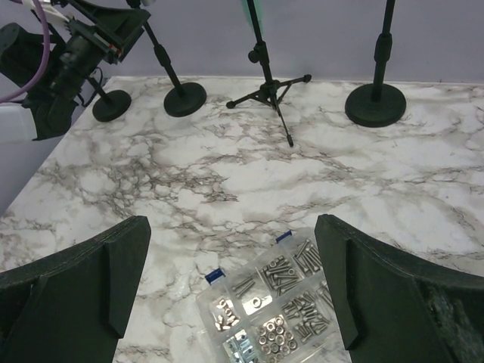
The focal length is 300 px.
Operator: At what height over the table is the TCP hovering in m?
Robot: ~0.323 metres
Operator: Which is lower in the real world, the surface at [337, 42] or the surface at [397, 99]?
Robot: the surface at [397, 99]
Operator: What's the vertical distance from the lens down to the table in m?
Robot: ~0.452 metres
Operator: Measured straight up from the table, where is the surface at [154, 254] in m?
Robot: ~0.000 metres
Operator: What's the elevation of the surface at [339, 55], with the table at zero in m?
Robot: ~0.052 metres
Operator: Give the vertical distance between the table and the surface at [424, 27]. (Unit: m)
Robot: ~0.107 metres
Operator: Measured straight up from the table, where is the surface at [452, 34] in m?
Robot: ~0.092 metres
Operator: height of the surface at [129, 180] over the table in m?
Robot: ~0.000 metres
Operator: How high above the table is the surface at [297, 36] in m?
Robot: ~0.095 metres
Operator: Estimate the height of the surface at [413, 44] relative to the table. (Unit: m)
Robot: ~0.076 metres
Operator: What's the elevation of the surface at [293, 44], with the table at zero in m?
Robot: ~0.078 metres
